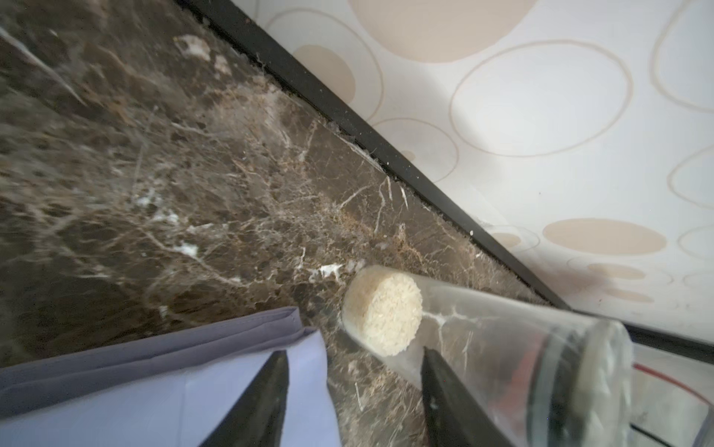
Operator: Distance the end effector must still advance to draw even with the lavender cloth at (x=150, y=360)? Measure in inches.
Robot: I'd say 1.0in.
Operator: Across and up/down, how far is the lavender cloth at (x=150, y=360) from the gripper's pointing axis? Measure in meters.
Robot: You'd move 0.110m left and 0.034m down.
